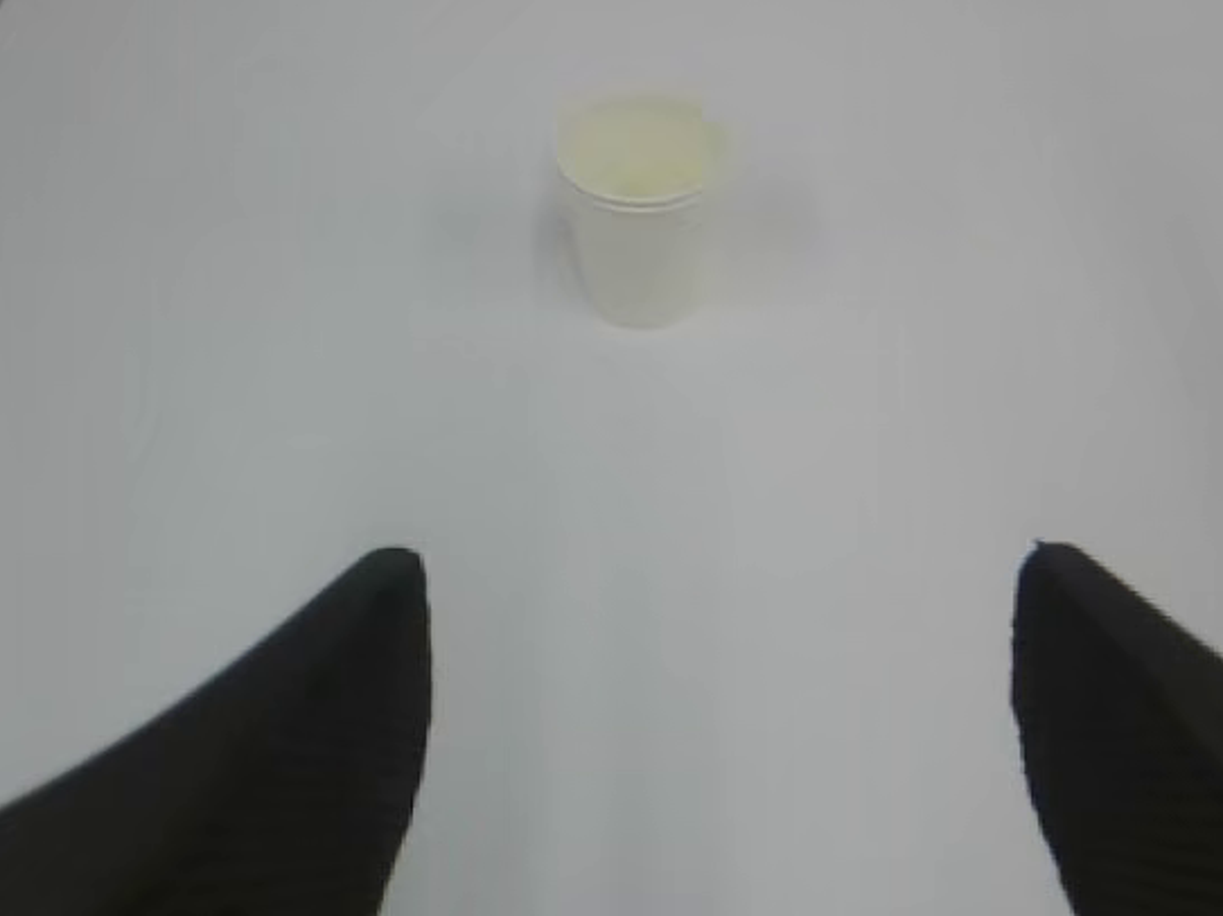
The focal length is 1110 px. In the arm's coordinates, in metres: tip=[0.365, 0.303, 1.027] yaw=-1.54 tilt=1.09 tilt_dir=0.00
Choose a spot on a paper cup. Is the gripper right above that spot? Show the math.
Paper cup: pixel (639, 208)
Going straight down, the gripper lands: below the picture
Gap right in the picture ≈ -0.019 m
Gap up in the picture ≈ 0.266 m
Picture right, in the arm's axes = (cos(yaw), sin(yaw)) = (cos(-1.54), sin(-1.54)) = (0.031, -1.000)
Picture up, in the arm's axes = (-sin(yaw), cos(yaw)) = (1.000, 0.031)
Move = gap right · picture right + gap up · picture up = -0.019 · (0.031, -1.000) + 0.266 · (1.000, 0.031) = (0.265, 0.027) m
New position = tip + move = (0.365, 0.303) + (0.265, 0.027) = (0.630, 0.330) m
Distance to move = √(0.265² + 0.027²) = 0.266 m
Lined up (within 0.02 m)? 0.266 ≥ 0.02, so no
